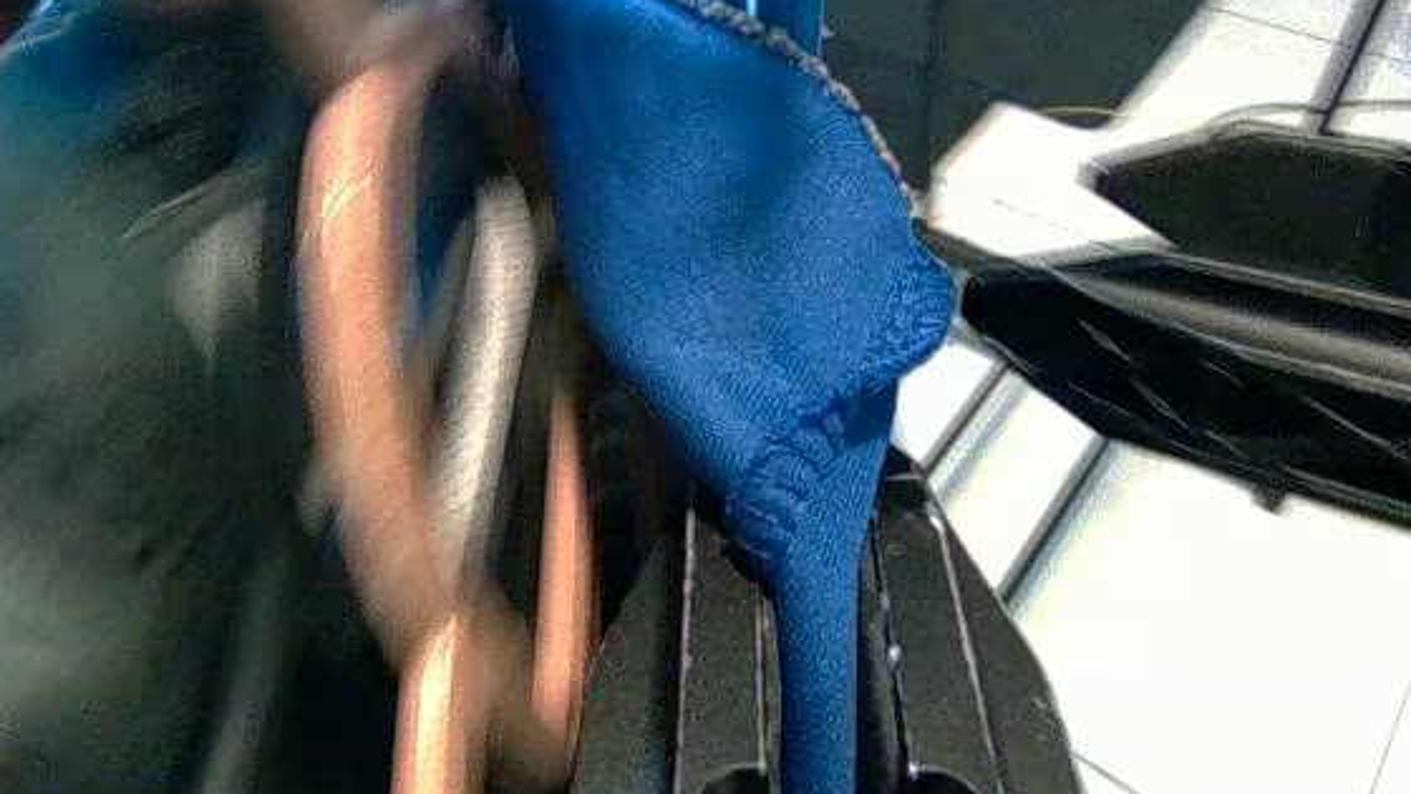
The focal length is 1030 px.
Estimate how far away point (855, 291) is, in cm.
8.6
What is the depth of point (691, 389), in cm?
8.4
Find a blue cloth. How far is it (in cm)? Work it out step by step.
Position in the image: (752, 276)
Edge pixels: (618, 365), (938, 264)
Apparent span = sqrt((938 - 618)**2 + (365 - 264)**2) = 336 px
Actual span ~ 2.9 cm
Distance = focal length * actual span / apparent span = 1030 * 2.9 / 336 = 8.9 cm
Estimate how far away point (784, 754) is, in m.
0.072
